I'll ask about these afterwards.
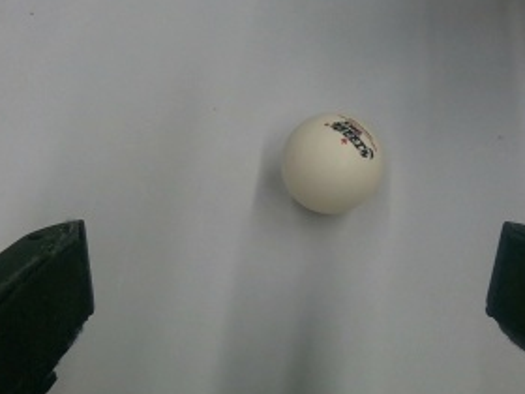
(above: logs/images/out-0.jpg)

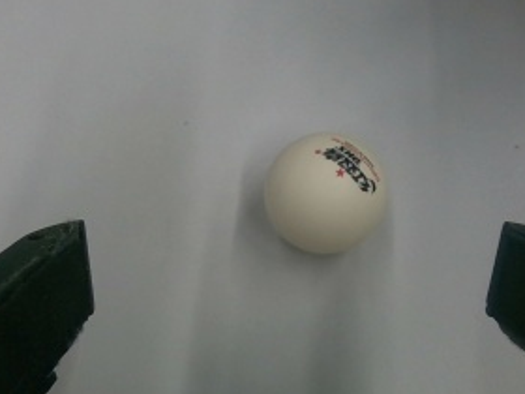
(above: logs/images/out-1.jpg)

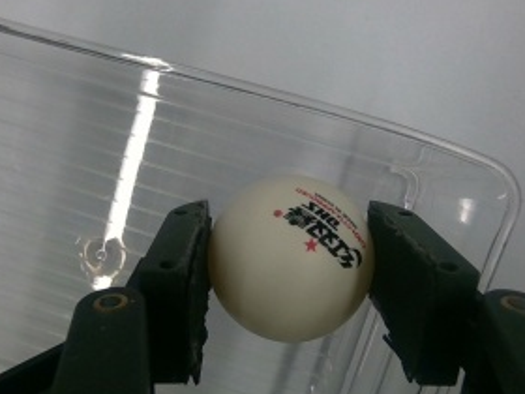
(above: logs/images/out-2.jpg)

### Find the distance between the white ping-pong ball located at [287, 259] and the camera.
7.2 centimetres

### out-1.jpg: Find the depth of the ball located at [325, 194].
12.0 centimetres

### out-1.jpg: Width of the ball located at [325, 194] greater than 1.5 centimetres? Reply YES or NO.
YES

